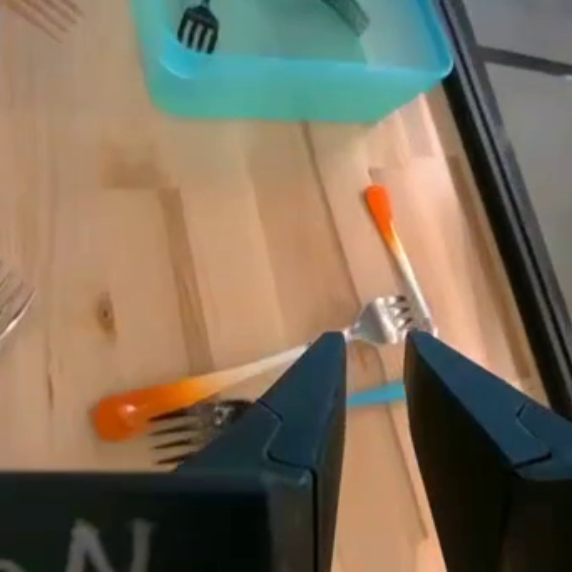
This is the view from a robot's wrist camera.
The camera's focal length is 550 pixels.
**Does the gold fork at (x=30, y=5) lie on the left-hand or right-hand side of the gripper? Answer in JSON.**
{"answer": "left"}

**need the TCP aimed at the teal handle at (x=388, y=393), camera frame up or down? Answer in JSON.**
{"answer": "down"}

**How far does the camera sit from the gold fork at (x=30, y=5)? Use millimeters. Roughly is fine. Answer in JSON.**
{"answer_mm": 300}

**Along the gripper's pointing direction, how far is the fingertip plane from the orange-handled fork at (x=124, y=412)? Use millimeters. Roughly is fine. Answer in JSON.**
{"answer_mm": 112}

